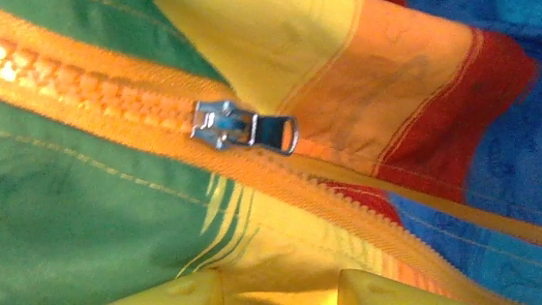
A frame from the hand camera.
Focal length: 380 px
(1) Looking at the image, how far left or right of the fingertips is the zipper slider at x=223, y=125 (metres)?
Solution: left 0.013 metres
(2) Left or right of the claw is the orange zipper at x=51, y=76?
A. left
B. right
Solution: A.
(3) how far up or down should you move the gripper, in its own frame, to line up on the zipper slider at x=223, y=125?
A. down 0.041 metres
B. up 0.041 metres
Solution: B.
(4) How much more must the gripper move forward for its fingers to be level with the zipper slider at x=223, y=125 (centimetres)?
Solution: 0.7 centimetres
